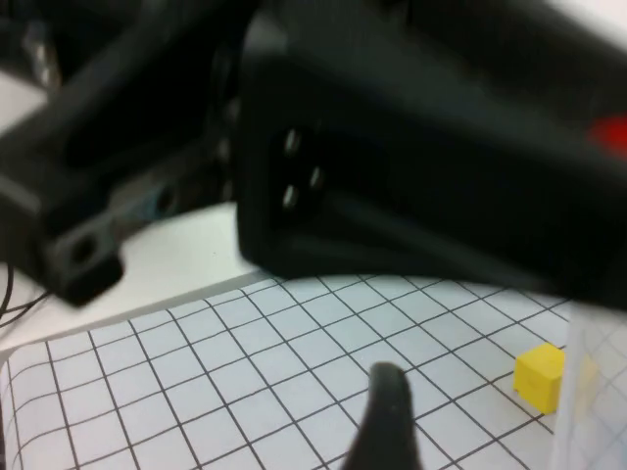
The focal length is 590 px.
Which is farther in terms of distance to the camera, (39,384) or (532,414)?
(39,384)

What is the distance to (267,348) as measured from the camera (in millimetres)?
549

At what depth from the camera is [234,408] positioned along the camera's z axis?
48.3 cm

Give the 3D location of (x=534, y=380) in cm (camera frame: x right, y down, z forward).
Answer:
(17.2, 10.4, 44.9)

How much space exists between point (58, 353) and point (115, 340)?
2.03 inches

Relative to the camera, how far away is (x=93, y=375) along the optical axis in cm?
53.1

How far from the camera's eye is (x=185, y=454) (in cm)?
44.3

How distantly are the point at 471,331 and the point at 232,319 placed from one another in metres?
0.231

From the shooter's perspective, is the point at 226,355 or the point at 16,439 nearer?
the point at 16,439

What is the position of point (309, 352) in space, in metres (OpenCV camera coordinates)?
(0.003, 0.101, 0.540)

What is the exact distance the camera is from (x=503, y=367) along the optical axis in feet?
1.664

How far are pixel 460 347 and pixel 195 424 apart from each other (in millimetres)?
240

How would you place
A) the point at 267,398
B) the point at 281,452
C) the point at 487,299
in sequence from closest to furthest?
the point at 281,452 → the point at 267,398 → the point at 487,299

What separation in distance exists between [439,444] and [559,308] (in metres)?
0.215

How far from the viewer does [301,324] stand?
1.896ft

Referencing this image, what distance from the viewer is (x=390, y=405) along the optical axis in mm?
97

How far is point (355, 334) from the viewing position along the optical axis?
0.559 meters

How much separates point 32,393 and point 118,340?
0.087 meters

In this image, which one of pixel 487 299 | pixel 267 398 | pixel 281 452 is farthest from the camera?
pixel 487 299

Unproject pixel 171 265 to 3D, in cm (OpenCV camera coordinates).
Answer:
(-15.7, 2.7, 69.3)

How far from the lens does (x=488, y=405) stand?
469 mm

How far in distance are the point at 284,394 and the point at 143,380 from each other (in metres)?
0.126
